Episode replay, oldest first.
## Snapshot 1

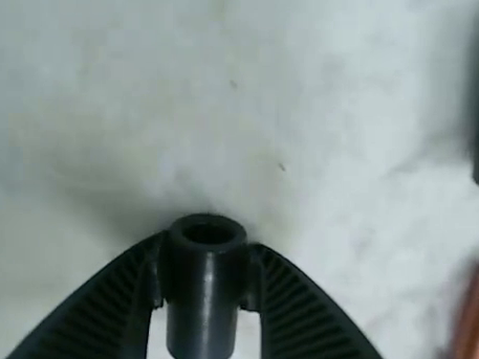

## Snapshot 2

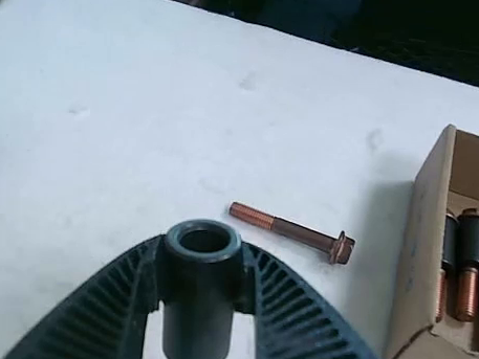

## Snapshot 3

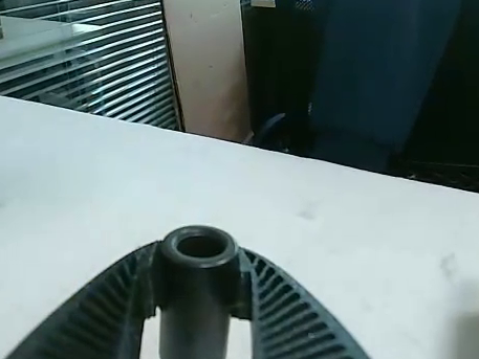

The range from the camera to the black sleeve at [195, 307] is twelve centimetres.
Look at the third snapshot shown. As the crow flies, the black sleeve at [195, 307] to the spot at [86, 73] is one hundred eight centimetres.
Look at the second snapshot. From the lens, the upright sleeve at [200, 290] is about twelve centimetres away.
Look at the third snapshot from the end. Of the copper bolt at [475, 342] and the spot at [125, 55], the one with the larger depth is the copper bolt at [475, 342].
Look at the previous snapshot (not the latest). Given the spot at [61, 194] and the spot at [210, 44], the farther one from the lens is the spot at [210, 44].
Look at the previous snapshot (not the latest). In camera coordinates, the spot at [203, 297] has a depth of twelve centimetres.
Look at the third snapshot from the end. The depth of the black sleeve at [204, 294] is eleven centimetres.
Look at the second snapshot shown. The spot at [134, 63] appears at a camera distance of forty centimetres.
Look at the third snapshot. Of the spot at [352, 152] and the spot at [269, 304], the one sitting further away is the spot at [352, 152].
